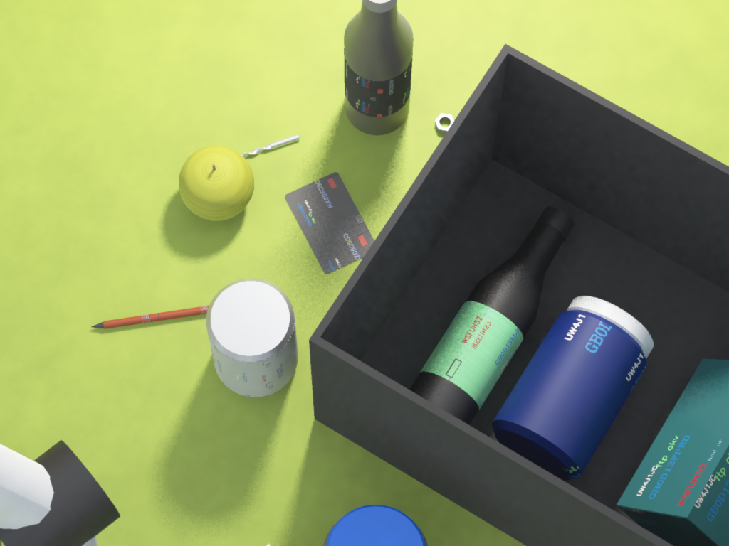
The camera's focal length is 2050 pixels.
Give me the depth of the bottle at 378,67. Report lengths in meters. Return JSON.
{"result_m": 1.76}

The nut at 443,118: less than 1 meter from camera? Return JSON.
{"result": false}

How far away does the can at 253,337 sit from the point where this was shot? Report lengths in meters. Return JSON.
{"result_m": 1.70}

